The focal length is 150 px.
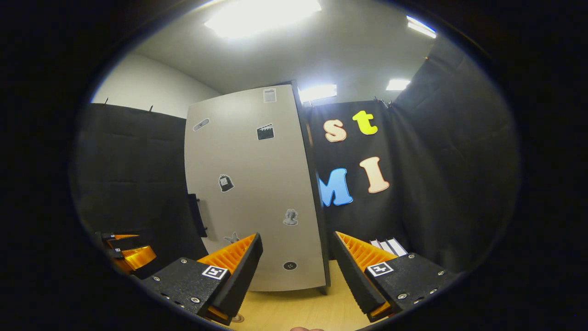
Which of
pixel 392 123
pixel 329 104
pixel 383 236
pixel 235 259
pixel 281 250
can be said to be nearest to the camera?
pixel 235 259

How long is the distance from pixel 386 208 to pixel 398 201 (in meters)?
0.116

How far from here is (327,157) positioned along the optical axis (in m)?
1.102

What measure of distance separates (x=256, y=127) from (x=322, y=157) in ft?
2.582

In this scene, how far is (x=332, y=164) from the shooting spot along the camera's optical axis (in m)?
1.066

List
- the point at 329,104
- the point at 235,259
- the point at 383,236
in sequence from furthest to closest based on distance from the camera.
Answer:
the point at 329,104
the point at 383,236
the point at 235,259

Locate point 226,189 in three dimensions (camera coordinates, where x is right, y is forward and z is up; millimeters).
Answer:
(-200, 393, -67)

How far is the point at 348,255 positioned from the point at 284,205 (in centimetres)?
29.7

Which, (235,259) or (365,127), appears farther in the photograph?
(365,127)

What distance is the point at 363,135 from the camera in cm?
111.1

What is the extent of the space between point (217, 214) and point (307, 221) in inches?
10.89

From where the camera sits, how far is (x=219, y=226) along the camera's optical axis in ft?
1.280

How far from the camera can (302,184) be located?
378 mm

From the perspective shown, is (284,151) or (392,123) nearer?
(284,151)

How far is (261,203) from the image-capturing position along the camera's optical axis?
0.383 meters

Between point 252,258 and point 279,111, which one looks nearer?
point 252,258

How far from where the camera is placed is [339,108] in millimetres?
1306

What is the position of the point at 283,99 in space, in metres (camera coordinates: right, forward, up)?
(-0.033, 0.398, 0.238)

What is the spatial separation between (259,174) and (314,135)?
3.121 ft

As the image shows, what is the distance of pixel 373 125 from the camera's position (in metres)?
1.123

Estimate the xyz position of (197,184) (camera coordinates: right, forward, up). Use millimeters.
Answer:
(-318, 402, -56)

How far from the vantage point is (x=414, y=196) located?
70.8 centimetres

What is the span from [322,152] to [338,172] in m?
0.223
